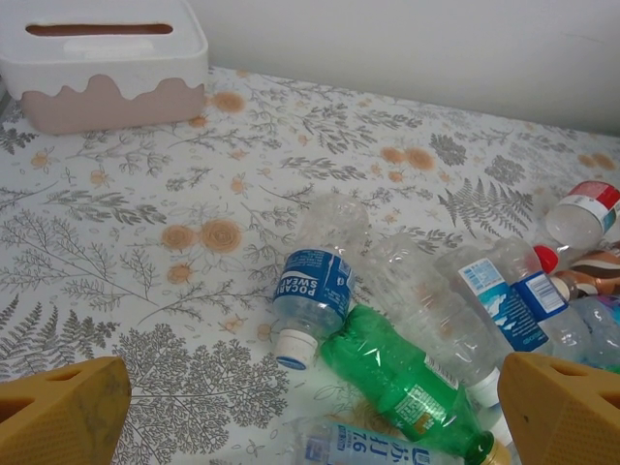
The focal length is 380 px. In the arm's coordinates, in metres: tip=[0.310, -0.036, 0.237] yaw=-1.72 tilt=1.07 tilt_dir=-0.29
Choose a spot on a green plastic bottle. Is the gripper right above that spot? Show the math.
Green plastic bottle: pixel (410, 389)
Where the gripper would land: (240, 455)
Gap right in the picture ~ 0.118 m
Gap up in the picture ~ 0.039 m
Picture right, in the arm's axes = (cos(yaw), sin(yaw)) = (cos(-1.72), sin(-1.72)) = (-0.149, -0.989)
Picture up, in the arm's axes = (-sin(yaw), cos(yaw)) = (0.989, -0.149)
Move = gap right * picture right + gap up * picture up = 0.118 * (-0.149, -0.989) + 0.039 * (0.989, -0.149) = (0.021, -0.123) m
New position = tip + move = (0.310, -0.036) + (0.021, -0.123) = (0.331, -0.159) m
Length of the move = sqrt(0.021**2 + (-0.123)**2) = 0.125 m
Lined up (within 0.02 m)? 0.125 >= 0.02, so no
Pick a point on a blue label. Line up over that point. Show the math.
Blue label: pixel (315, 275)
Where the gripper would land: (240, 455)
Gap right in the picture ~ 0.044 m
Gap up in the picture ~ 0.122 m
Picture right, in the arm's axes = (cos(yaw), sin(yaw)) = (cos(-1.72), sin(-1.72)) = (-0.149, -0.989)
Picture up, in the arm's axes = (-sin(yaw), cos(yaw)) = (0.989, -0.149)
Move = gap right * picture right + gap up * picture up = 0.044 * (-0.149, -0.989) + 0.122 * (0.989, -0.149) = (0.114, -0.062) m
New position = tip + move = (0.310, -0.036) + (0.114, -0.062) = (0.424, -0.098) m
Length of the move = sqrt(0.114**2 + (-0.062)**2) = 0.130 m
Lined up before the move (within 0.02 m)? 0.130 >= 0.02, so no
